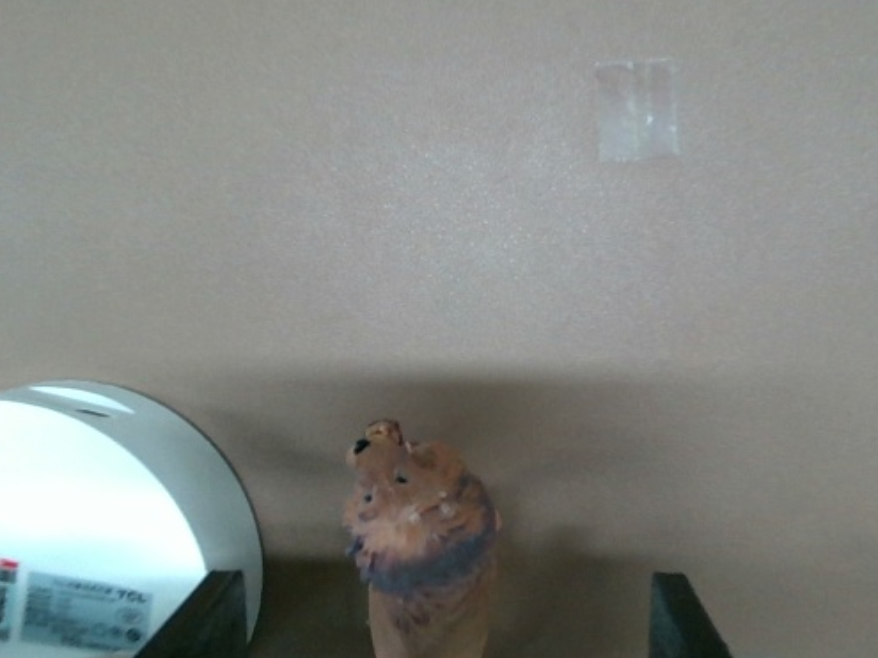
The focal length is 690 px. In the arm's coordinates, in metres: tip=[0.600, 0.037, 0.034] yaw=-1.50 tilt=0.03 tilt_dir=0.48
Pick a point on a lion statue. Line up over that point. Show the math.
Lion statue: pixel (426, 596)
Spot straight below the gripper: (450, 588)
Offset right in the picture ≈ -0.003 m
Offset up in the picture ≈ 0.008 m
Picture right, in the arm's axes = (cos(yaw), sin(yaw)) = (cos(-1.50), sin(-1.50)) = (0.071, -0.997)
Picture up, in the arm's axes = (-sin(yaw), cos(yaw)) = (0.997, 0.071)
Move = offset right * picture right + offset up * picture up = -0.003 * (0.071, -0.997) + 0.008 * (0.997, 0.071) = (0.008, 0.004) m
Target = tip + move = (0.600, 0.037) + (0.008, 0.004) = (0.608, 0.041) m
Length of the move = sqrt(0.008^2 + 0.004^2) = 0.009 m
Lined up before the move (within 0.02 m)? 0.009 < 0.02, so yes
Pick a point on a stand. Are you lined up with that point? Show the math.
Stand: pixel (116, 499)
Spot straight below the gripper: (450, 588)
Offset right in the picture ≈ -0.087 m
Offset up in the picture ≈ 0.019 m
Picture right, in the arm's axes = (cos(yaw), sin(yaw)) = (cos(-1.50), sin(-1.50)) = (0.071, -0.997)
Picture up, in the arm's axes = (-sin(yaw), cos(yaw)) = (0.997, 0.071)
Move = offset right * picture right + offset up * picture up = -0.087 * (0.071, -0.997) + 0.019 * (0.997, 0.071) = (0.013, 0.088) m
Target = tip + move = (0.600, 0.037) + (0.013, 0.088) = (0.613, 0.125) m
Length of the move = sqrt(0.013^2 + 0.088^2) = 0.089 m
Lined up (within 0.02 m)? 0.089 >= 0.02, so no
